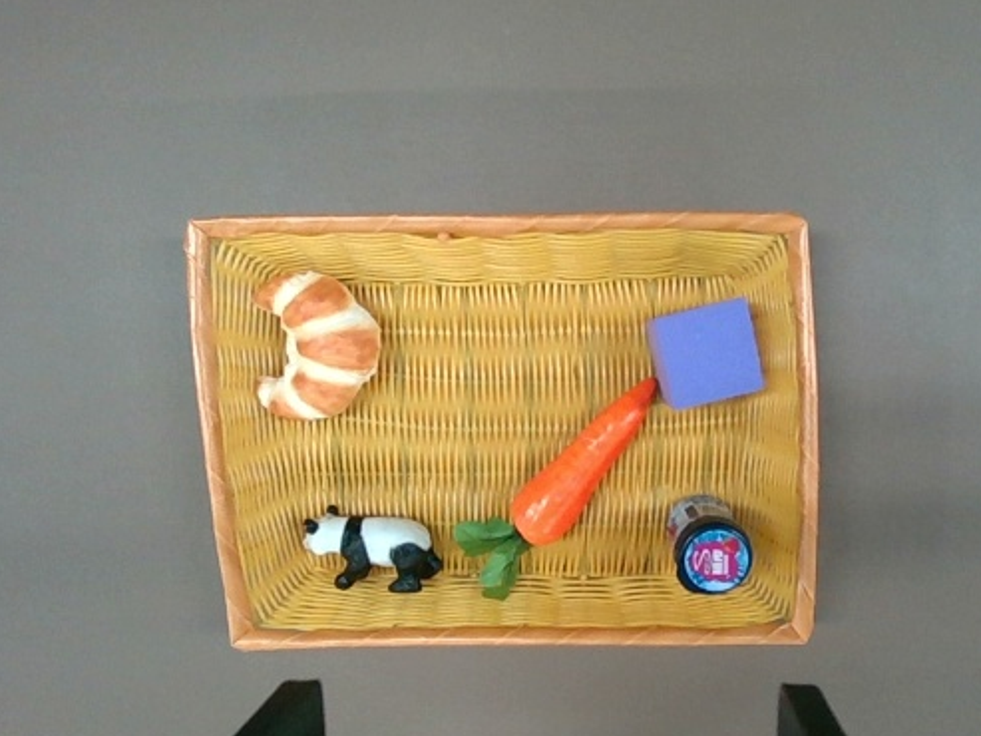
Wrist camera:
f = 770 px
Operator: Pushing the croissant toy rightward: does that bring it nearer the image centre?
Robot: yes
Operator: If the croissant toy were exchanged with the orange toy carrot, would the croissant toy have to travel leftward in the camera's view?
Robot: no
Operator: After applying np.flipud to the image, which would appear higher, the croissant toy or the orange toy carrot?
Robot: the orange toy carrot
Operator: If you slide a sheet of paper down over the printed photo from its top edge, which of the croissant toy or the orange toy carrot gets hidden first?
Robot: the croissant toy
